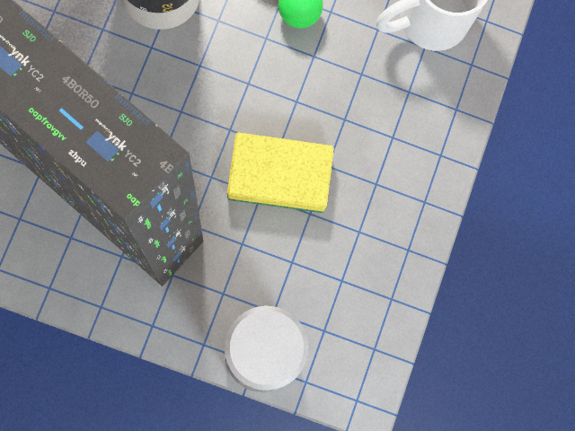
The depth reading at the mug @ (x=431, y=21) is 87.9 centimetres.
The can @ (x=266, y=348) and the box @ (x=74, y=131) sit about 26.0 centimetres from each other.
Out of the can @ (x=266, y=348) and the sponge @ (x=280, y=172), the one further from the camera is the sponge.
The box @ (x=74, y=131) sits 57.5 centimetres from the camera.
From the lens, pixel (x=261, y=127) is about 91.5 centimetres away.
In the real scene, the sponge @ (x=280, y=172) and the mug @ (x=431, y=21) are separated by 19.7 centimetres, point to point.
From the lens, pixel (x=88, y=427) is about 155.4 centimetres away.
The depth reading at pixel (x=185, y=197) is 66.9 centimetres.
